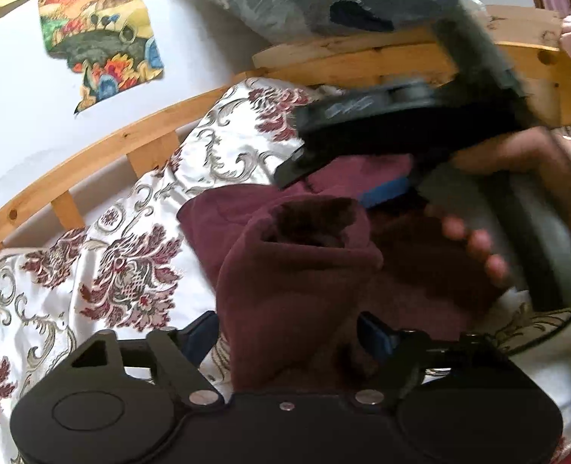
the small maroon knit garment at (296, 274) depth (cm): 15
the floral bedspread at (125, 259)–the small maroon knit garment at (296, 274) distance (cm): 29
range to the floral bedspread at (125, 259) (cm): 34
